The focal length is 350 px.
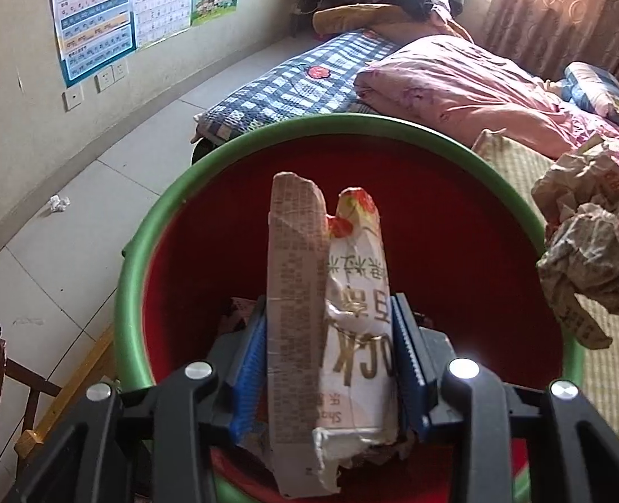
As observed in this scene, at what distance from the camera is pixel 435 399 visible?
0.071 metres

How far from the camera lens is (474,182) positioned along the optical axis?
8.04 inches

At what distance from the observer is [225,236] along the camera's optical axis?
0.714 ft

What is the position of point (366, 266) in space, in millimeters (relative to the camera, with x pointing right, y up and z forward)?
(17, -5, 103)

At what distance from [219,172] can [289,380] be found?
0.127 metres

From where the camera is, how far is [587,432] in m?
0.048

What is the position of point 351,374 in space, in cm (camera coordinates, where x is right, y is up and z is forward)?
(1.1, -3.3, 8.7)

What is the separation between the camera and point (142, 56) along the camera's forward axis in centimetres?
124.1

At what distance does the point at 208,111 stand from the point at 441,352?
2.795ft

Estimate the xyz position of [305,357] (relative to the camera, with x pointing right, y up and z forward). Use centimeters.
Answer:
(-0.1, -3.0, 9.6)

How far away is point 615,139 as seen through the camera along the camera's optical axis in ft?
3.028

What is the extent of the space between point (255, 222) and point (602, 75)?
2.161m

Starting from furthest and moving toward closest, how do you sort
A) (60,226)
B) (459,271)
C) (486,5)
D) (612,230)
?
(486,5) > (60,226) > (459,271) > (612,230)

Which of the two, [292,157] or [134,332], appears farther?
[292,157]

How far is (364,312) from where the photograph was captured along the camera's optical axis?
0.095 m

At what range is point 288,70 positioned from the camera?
0.989m

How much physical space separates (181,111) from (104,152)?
17.89 inches

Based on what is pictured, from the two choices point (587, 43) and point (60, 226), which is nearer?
point (60, 226)

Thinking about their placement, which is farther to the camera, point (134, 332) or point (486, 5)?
point (486, 5)

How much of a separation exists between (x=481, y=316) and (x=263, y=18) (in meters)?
2.336

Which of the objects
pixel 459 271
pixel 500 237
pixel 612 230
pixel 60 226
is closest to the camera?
pixel 612 230

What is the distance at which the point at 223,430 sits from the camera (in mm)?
66

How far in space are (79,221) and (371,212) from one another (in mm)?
1340
